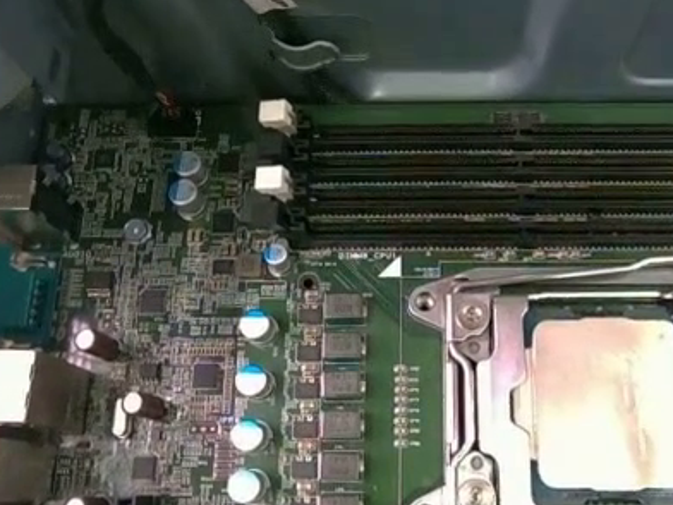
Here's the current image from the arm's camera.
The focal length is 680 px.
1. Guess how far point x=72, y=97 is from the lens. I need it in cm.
21.4 cm
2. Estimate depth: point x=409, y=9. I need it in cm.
17.7 cm
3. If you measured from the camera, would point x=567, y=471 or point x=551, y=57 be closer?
point x=567, y=471
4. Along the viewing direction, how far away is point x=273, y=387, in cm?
18.0 cm
